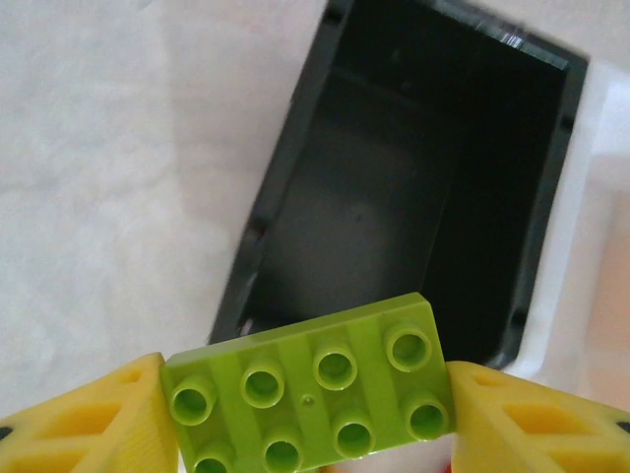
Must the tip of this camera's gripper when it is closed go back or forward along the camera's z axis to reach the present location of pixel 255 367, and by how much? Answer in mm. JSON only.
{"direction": "back", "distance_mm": 19}

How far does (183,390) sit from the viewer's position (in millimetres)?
76

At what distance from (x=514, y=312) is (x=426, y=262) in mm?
78

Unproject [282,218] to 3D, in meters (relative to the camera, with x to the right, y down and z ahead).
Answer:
(-0.015, -0.011, 0.219)

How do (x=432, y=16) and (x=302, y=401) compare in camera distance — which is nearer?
(x=302, y=401)

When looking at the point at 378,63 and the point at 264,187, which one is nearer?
the point at 264,187

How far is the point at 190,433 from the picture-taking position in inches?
3.02

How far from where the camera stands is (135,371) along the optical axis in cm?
8.1

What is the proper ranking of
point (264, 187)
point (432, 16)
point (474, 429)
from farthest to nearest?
point (432, 16) > point (264, 187) > point (474, 429)

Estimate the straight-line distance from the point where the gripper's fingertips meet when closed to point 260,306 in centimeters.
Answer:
12.3

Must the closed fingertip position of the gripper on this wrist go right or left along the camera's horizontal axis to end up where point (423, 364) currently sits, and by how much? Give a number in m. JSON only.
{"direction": "right", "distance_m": 0.022}

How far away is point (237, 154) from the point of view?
0.218 meters

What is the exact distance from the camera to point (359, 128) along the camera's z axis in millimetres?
231

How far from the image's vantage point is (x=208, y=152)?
215mm

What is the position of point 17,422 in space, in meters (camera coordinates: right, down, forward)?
(-0.049, 0.031, 0.065)

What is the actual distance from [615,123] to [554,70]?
0.060m

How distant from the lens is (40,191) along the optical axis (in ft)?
0.649

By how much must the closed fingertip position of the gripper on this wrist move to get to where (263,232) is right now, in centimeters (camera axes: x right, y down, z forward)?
(-1.7, -3.7, 4.7)

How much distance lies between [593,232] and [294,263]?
0.204 metres

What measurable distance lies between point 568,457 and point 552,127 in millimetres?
152

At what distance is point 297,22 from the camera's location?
230mm

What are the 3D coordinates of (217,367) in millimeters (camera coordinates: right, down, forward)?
(-18, 26, 76)

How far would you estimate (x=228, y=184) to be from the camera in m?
0.216

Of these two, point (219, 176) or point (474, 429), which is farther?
point (219, 176)

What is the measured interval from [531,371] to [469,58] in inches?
5.76

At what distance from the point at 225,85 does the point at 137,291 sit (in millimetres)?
124

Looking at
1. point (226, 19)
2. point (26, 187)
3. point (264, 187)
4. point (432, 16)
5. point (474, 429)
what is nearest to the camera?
point (474, 429)
